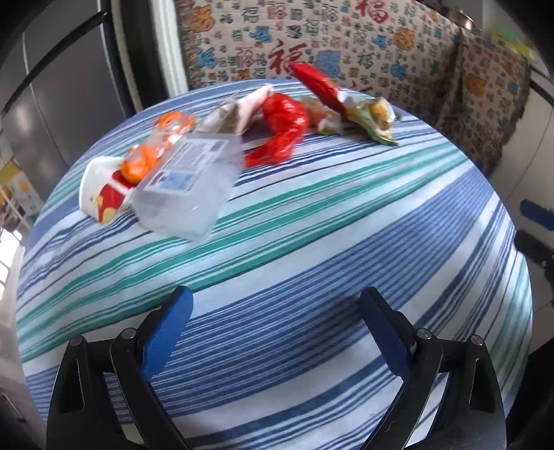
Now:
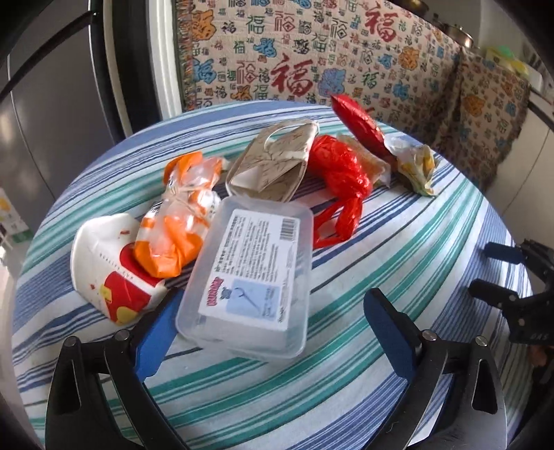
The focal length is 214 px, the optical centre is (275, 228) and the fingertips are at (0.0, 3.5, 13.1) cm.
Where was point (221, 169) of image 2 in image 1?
[194, 122]
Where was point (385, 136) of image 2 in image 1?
[340, 93]
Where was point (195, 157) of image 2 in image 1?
[173, 115]
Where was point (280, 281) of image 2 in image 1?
[197, 171]
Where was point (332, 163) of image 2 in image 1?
[271, 108]
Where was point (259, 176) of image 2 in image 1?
[216, 122]
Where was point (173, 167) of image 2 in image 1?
[157, 122]
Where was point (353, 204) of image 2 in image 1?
[283, 136]
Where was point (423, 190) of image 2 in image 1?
[377, 136]
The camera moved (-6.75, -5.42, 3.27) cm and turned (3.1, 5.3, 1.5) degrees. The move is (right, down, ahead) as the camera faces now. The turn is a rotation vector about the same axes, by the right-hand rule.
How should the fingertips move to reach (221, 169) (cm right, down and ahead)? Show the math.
In image 1: (194, 122)
Lens distortion: too large to triangulate
Depth ≈ 16.3 cm
Right of the camera ≈ -4.3 cm
Down from the camera ≈ -4.8 cm
Offset = (right, down, depth) - fingertips = (-4.3, -4.8, 16.3) - (0.0, 3.5, 13.1) = (-4.3, -8.3, 3.2) cm
If I closed now, would that point be between the fingertips? no
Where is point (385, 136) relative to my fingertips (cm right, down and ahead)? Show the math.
In image 1: (340, 93)
Lens distortion: too large to triangulate
Depth ≈ 19.8 cm
Right of the camera ≈ 12.3 cm
Down from the camera ≈ -10.2 cm
Offset = (right, down, depth) - fingertips = (12.3, -10.2, 19.8) - (0.0, 3.5, 13.1) = (12.3, -13.7, 6.7) cm
If I closed now, would that point be between the fingertips? no
